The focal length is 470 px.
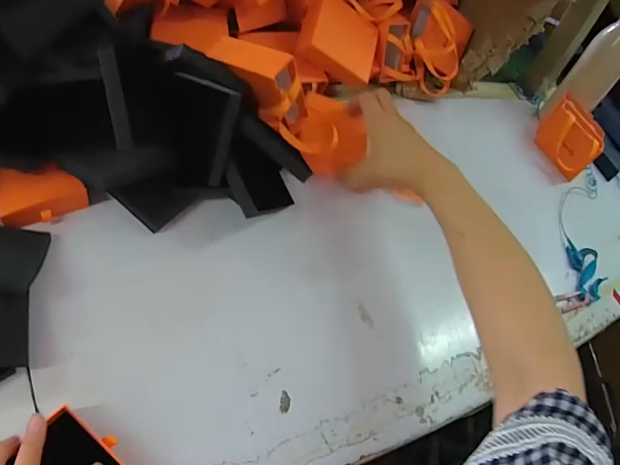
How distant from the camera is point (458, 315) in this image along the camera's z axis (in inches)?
19.88

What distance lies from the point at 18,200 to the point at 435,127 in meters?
0.54

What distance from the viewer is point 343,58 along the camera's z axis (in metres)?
0.55

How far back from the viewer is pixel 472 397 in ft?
1.52

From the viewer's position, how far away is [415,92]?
2.139 feet

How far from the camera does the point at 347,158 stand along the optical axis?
1.723 feet

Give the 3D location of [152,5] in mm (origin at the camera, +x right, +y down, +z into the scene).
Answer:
(-159, -266, 474)

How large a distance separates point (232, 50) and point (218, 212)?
0.17m

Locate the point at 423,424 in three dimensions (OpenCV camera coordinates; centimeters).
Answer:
(12.2, 17.9, 42.8)

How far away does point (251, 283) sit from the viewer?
438 mm

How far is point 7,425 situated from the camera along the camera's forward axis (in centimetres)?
30.1

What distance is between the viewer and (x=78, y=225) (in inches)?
16.07

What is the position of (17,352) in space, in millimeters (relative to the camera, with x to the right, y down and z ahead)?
(-242, 100, 327)

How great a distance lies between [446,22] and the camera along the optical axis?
570 millimetres
